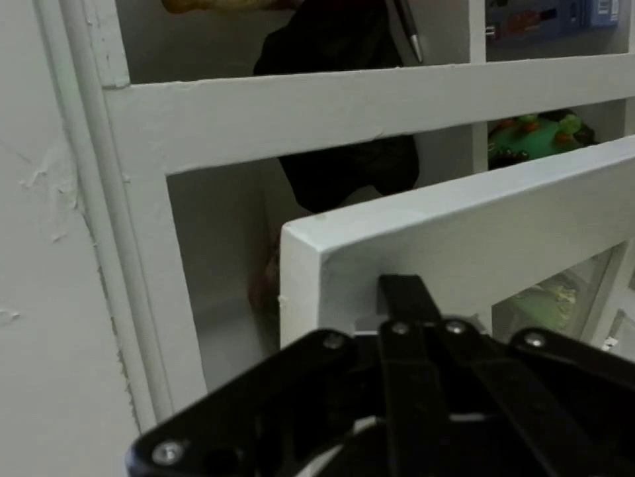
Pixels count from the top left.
How far is it from point (388, 252) over to the door at (484, 239)?
5.5 cm.

How far is it from point (414, 32) over to point (160, 345)?
35.1 cm.

How far is it from point (256, 431) over to point (356, 448)?
2.0 cm.

How far is it from point (441, 234) over to point (199, 410)?
11.8 cm.

How far back from the lens is the door at (484, 239)?
20.2 cm.

